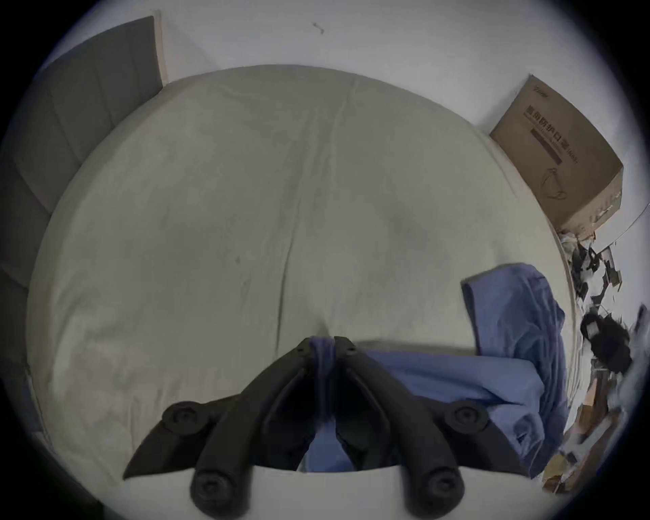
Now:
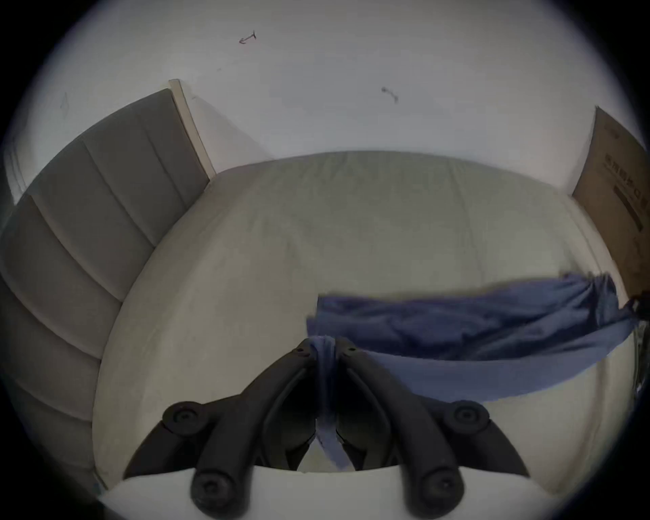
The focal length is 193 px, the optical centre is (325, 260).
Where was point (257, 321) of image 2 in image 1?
[196, 112]
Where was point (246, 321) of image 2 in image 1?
[189, 114]
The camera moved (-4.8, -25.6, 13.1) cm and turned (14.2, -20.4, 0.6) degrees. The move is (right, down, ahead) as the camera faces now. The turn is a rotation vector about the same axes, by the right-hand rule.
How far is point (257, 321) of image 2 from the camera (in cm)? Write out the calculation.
Same point in image 1: (196, 112)
Lens distortion: too large to triangulate
Depth ≈ 20.5 cm
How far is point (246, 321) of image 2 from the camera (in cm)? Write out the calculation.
Same point in image 1: (189, 114)
Lens distortion: too large to triangulate
Depth ≈ 20.7 cm
